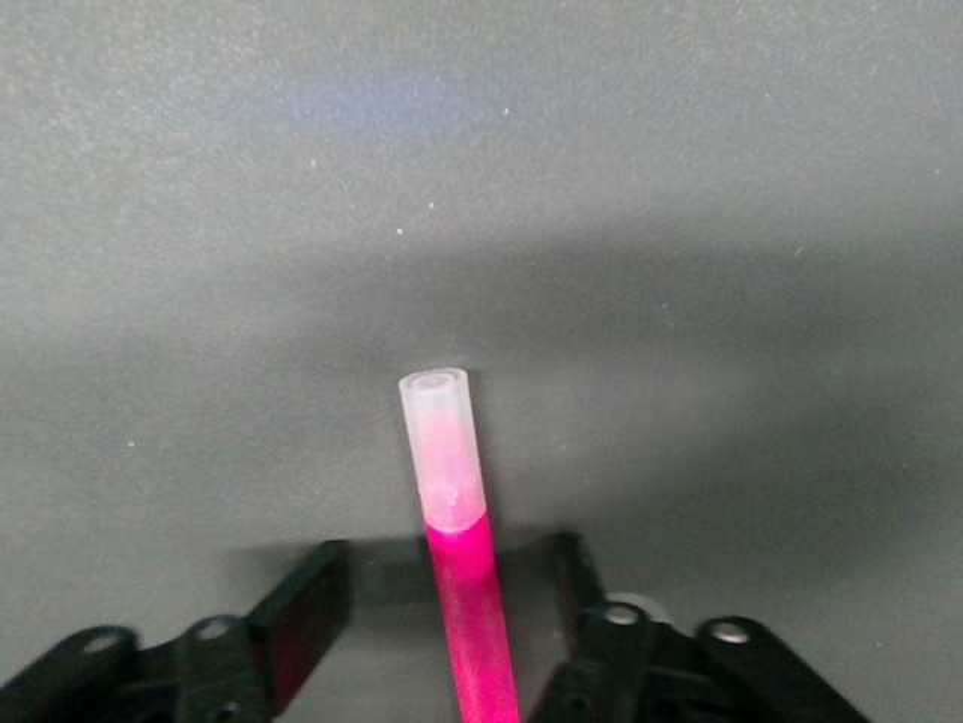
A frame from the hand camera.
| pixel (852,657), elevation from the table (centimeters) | 0.0 |
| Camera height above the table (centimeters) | 12.9 |
